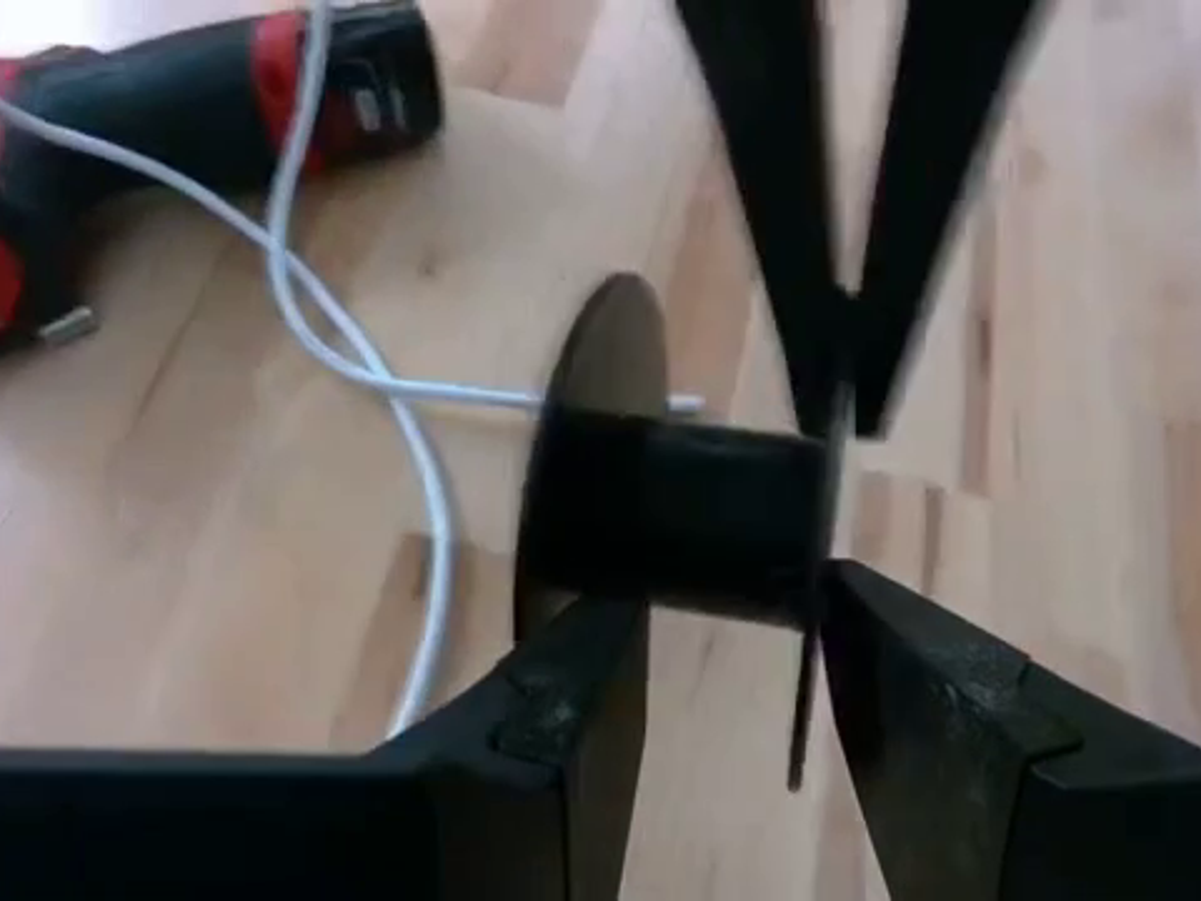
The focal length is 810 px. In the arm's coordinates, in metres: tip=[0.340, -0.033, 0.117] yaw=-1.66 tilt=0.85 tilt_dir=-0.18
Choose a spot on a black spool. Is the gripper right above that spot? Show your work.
Black spool: at (684, 511)
Going straight down, the gripper lands at: (725, 598)
Error right in the image ~ -0.006 m
Error up in the image ~ 0.010 m
Image right, in the arm's axes = (cos(yaw), sin(yaw)) = (cos(-1.66), sin(-1.66)) = (-0.089, -0.996)
Image up, in the arm's axes = (-sin(yaw), cos(yaw)) = (0.996, -0.089)
Move = error right * image right + error up * image up = -0.006 * (-0.089, -0.996) + 0.010 * (0.996, -0.089) = (0.010, 0.005) m
Goal = tip + move = (0.340, -0.033) + (0.010, 0.005) = (0.350, -0.028) m
Distance to move = sqrt(0.010**2 + 0.005**2) = 0.011 m
Lined up (within 0.02 m)? 0.011 < 0.02, so yes
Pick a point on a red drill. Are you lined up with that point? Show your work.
Red drill: at (18, 163)
Going straight down, the gripper lands at: (725, 598)
Error right in the image ~ -0.179 m
Error up in the image ~ 0.142 m
Image right, in the arm's axes = (cos(yaw), sin(yaw)) = (cos(-1.66), sin(-1.66)) = (-0.089, -0.996)
Image up, in the arm's axes = (-sin(yaw), cos(yaw)) = (0.996, -0.089)
Move = error right * image right + error up * image up = -0.179 * (-0.089, -0.996) + 0.142 * (0.996, -0.089) = (0.157, 0.166) m
Goal = tip + move = (0.340, -0.033) + (0.157, 0.166) = (0.497, 0.133) m
Distance to move = sqrt(0.157**2 + 0.166**2) = 0.228 m
Lined up (within 0.02 m)? 0.228 >= 0.02, so no
